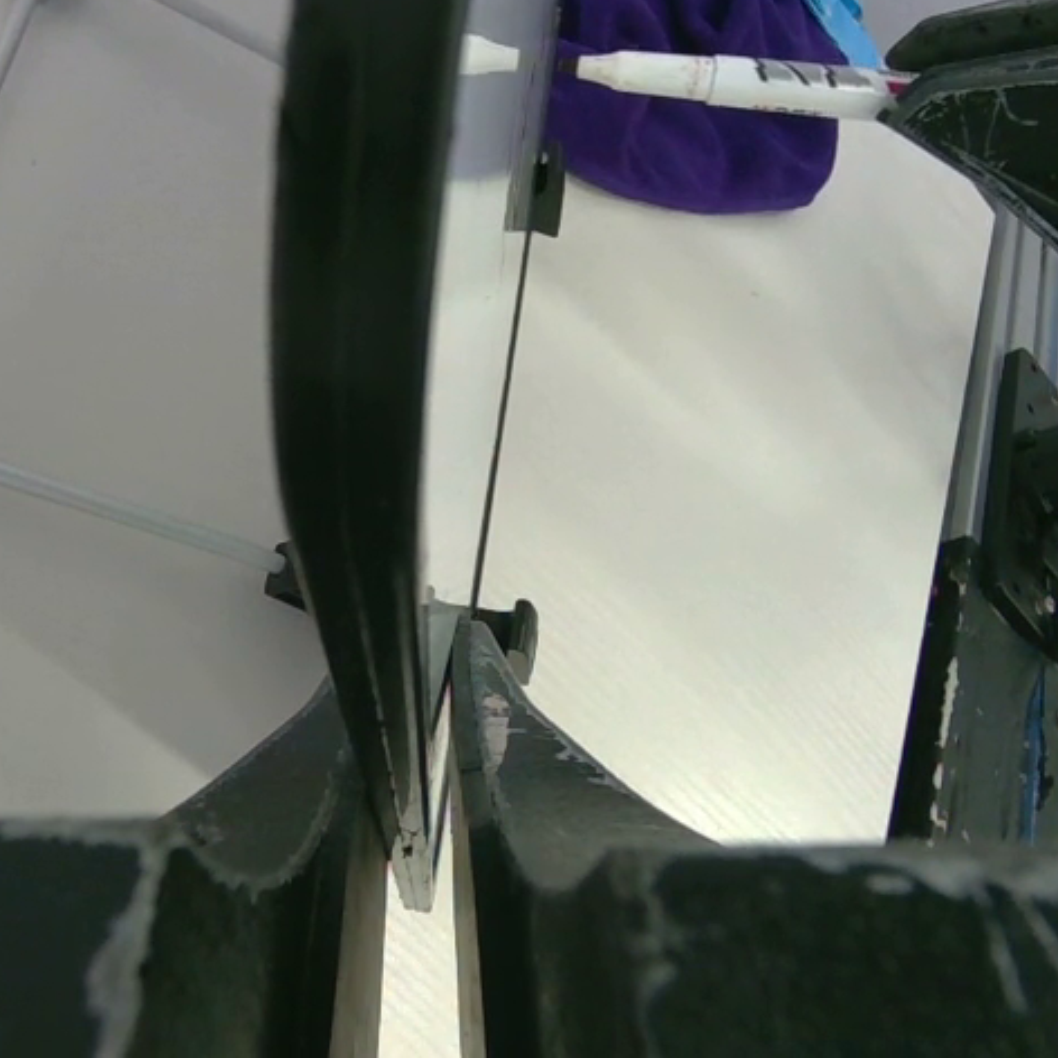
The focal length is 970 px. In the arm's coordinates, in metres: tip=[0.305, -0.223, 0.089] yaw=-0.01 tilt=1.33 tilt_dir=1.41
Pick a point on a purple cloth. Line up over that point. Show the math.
Purple cloth: pixel (682, 155)
Going straight down, the gripper lands at: (216, 737)
Offset right in the picture ≈ 0.176 m
Offset up in the picture ≈ 0.253 m
Picture right, in the arm's axes = (cos(yaw), sin(yaw)) = (cos(-0.01), sin(-0.01)) = (1.000, -0.010)
Picture up, in the arm's axes = (-sin(yaw), cos(yaw)) = (0.010, 1.000)
Move = offset right * picture right + offset up * picture up = 0.176 * (1.000, -0.010) + 0.253 * (0.010, 1.000) = (0.179, 0.251) m
New position = tip + move = (0.305, -0.223) + (0.179, 0.251) = (0.484, 0.028) m
Distance to move = sqrt(0.179^2 + 0.251^2) = 0.308 m
Lined up to begin with (within 0.02 m)? 0.308 >= 0.02, so no
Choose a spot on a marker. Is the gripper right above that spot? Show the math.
Marker: pixel (832, 93)
Going straight down, the gripper lands at: (216, 737)
Offset right in the picture ≈ 0.079 m
Offset up in the picture ≈ 0.122 m
Picture right, in the arm's axes = (cos(yaw), sin(yaw)) = (cos(-0.01), sin(-0.01)) = (1.000, -0.010)
Picture up, in the arm's axes = (-sin(yaw), cos(yaw)) = (0.010, 1.000)
Move = offset right * picture right + offset up * picture up = 0.079 * (1.000, -0.010) + 0.122 * (0.010, 1.000) = (0.080, 0.121) m
New position = tip + move = (0.305, -0.223) + (0.080, 0.121) = (0.385, -0.102) m
Distance to move = sqrt(0.080^2 + 0.121^2) = 0.145 m
Lined up (within 0.02 m)? 0.145 >= 0.02, so no
